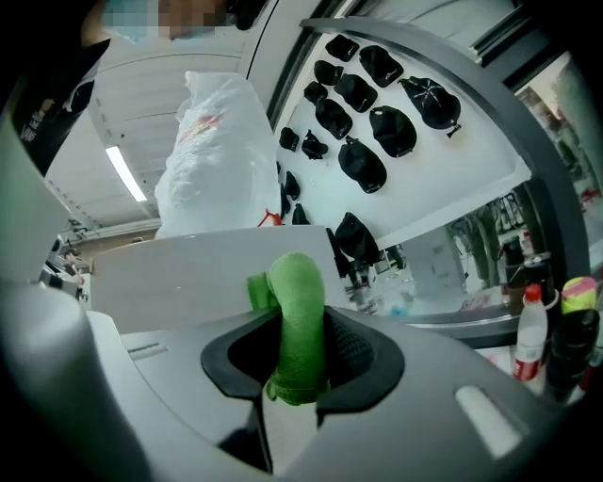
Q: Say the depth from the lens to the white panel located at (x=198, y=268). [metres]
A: Approximately 0.107 m.
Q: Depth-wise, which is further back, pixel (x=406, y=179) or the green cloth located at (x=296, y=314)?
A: That's pixel (x=406, y=179).
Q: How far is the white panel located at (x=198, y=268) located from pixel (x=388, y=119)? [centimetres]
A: Around 62.2 cm.
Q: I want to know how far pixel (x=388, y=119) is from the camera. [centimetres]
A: Maybe 35.1 cm.
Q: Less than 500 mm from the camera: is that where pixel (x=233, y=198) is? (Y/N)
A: Y
